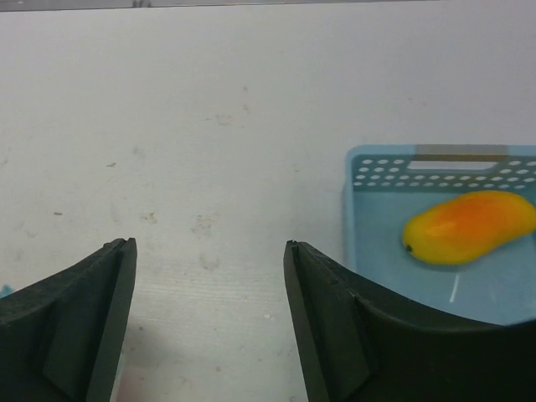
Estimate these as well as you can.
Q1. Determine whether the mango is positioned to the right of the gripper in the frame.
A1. Yes.

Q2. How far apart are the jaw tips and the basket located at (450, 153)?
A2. Approximately 11.6 inches.

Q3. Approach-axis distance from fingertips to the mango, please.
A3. Approximately 4.5 inches.

